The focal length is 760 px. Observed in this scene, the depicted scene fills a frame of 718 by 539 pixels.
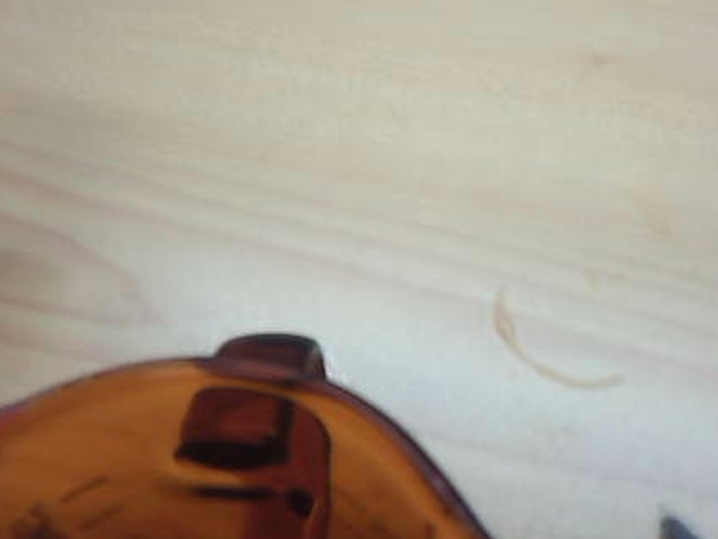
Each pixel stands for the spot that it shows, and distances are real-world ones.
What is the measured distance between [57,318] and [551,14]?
15.8 centimetres

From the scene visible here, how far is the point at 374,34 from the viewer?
22.3 centimetres

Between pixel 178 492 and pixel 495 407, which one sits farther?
pixel 495 407

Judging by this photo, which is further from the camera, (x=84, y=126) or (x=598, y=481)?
(x=84, y=126)

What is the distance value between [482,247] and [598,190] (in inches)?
1.33

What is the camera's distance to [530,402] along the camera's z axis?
15.0 cm

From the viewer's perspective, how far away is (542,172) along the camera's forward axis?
0.186 m

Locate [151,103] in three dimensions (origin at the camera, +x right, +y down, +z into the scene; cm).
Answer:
(-5.6, -4.6, 21.3)

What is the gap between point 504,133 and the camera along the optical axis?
0.195m

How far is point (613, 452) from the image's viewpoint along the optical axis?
14.3 cm

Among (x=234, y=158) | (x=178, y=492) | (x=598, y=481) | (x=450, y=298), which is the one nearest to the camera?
(x=178, y=492)

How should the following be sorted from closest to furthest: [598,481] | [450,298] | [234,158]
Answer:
[598,481], [450,298], [234,158]

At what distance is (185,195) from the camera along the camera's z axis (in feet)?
0.629

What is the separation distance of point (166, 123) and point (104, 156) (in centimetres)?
1.8

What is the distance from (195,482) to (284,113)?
0.448 feet

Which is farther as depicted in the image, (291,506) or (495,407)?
(495,407)

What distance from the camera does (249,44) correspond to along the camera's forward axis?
22.5 centimetres

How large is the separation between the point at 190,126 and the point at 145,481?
13.6 cm

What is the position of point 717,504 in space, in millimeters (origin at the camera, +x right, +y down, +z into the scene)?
(65, 42, 135)

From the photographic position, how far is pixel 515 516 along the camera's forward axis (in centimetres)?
13.8

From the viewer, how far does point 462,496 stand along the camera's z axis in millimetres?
141

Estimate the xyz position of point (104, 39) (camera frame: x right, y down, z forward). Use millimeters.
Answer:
(-75, -68, 231)
